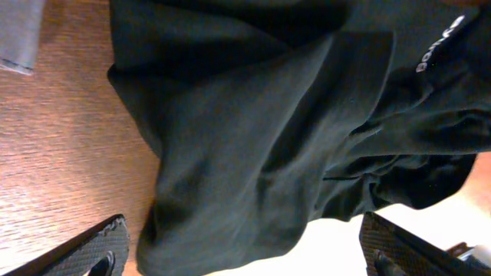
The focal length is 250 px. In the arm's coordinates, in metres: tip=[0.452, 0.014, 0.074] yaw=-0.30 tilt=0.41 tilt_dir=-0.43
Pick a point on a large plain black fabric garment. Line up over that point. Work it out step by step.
Large plain black fabric garment: pixel (308, 104)
Where the gripper would land: (204, 152)
Offset right in the image ≈ 0.085 m
Offset up in the image ≈ 0.009 m
Image right, in the arm's axes = (cos(yaw), sin(yaw)) = (cos(-0.30), sin(-0.30)) = (0.955, -0.296)
Image up, in the arm's axes = (-sin(yaw), cos(yaw)) = (0.296, 0.955)
Move = offset right × image right + offset up × image up = 0.085 × (0.955, -0.296) + 0.009 × (0.296, 0.955) = (0.084, -0.017) m
Target = tip + move = (0.452, 0.014) + (0.084, -0.017) = (0.536, -0.003) m
Length of the move = √(0.084² + (-0.017)²) = 0.086 m
Lined up before moving (within 0.02 m)? 0.086 ≥ 0.02, so no
